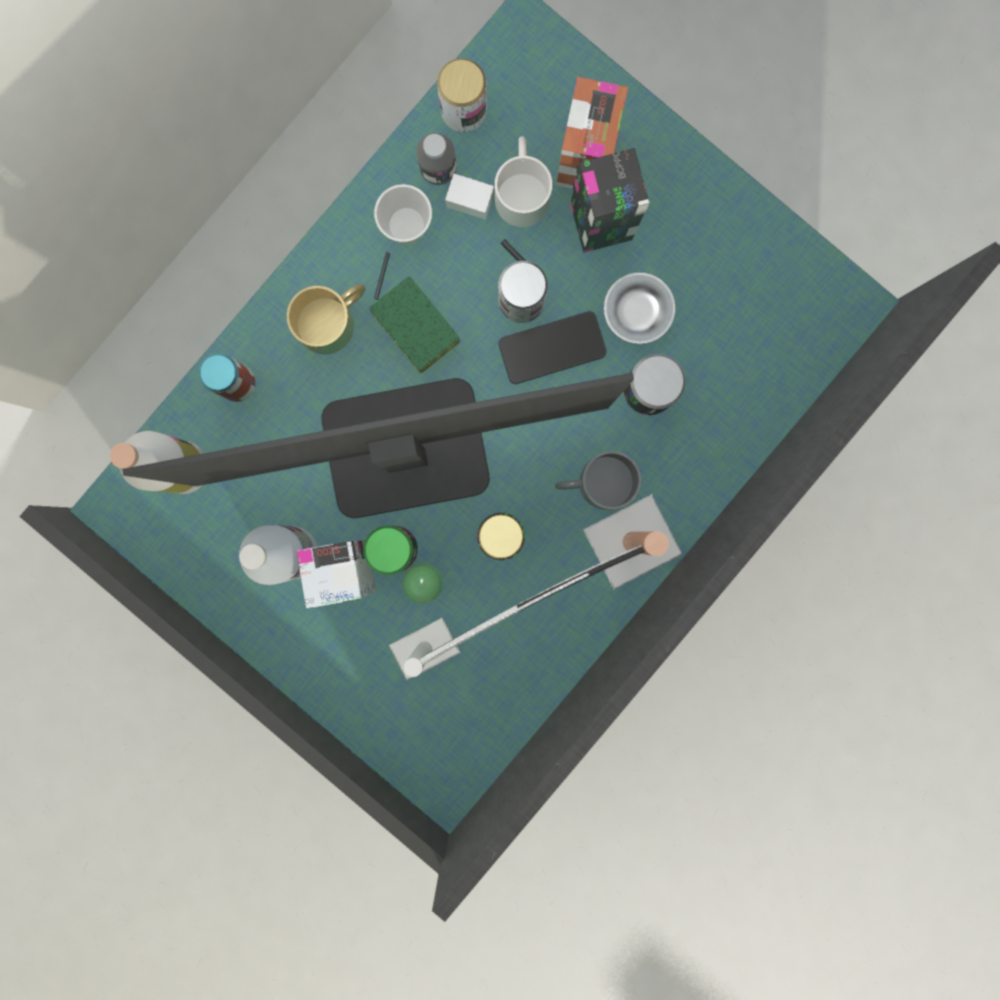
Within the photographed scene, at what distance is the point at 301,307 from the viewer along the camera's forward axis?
6.174 feet

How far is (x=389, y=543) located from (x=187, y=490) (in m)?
0.307

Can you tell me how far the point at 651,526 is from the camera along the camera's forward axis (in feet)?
6.169

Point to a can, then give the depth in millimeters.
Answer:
(390, 549), 1772 millimeters

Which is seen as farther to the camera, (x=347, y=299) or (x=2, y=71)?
(x=347, y=299)

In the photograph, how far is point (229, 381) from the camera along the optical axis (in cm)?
176.5

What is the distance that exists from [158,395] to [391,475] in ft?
2.664

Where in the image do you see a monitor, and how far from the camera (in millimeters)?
(396, 443), 1617 millimeters

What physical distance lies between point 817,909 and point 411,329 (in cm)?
138.3

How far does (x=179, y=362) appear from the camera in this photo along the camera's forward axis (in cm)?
251.5

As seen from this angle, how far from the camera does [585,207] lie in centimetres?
174.5

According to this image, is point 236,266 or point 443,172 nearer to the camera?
point 443,172

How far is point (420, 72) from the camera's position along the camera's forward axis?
99.55 inches

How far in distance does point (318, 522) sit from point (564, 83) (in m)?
0.719

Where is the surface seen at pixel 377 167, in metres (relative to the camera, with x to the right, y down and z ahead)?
(-0.175, -0.475, 1.907)

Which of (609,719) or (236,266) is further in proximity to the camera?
(236,266)

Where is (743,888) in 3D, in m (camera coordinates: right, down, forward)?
(0.455, 0.725, 2.493)

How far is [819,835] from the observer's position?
2495 mm

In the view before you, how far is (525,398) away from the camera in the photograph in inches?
57.72
